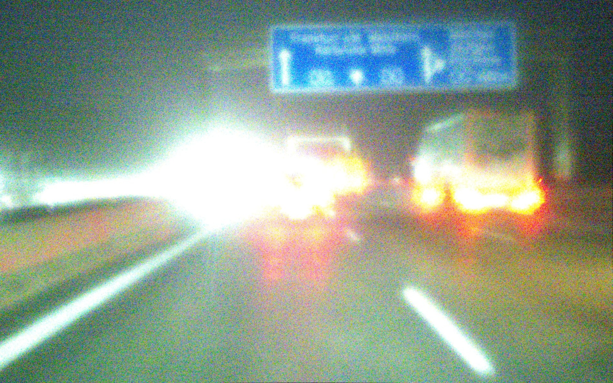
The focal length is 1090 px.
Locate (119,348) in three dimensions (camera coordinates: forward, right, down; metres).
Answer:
(9.85, -1.67, 1.44)

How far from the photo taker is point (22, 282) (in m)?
13.5

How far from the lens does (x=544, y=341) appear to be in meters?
10.4

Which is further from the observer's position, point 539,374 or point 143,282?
point 143,282

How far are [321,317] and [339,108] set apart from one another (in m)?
46.0

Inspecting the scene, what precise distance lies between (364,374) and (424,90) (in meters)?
50.0

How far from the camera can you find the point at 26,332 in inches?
437

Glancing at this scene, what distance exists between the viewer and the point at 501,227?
39.0 metres

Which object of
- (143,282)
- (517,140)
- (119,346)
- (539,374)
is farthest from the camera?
(517,140)

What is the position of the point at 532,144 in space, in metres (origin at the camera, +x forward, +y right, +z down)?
(38.85, 8.08, -1.53)

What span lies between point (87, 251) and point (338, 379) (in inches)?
416

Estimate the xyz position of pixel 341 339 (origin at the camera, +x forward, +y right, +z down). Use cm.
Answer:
(1037, 35, 143)

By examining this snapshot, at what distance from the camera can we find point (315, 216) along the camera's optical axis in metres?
31.6

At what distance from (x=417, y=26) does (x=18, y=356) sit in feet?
164

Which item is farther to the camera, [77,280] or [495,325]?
[77,280]

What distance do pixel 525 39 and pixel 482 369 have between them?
167 feet

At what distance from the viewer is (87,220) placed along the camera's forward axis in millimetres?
18318

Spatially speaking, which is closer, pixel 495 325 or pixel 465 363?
pixel 465 363

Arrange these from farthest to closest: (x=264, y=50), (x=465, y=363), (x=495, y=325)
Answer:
(x=264, y=50), (x=495, y=325), (x=465, y=363)

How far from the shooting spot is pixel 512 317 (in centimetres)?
1228

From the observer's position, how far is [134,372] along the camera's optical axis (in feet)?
28.8

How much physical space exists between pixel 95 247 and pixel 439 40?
41581 millimetres

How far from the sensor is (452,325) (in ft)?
37.4
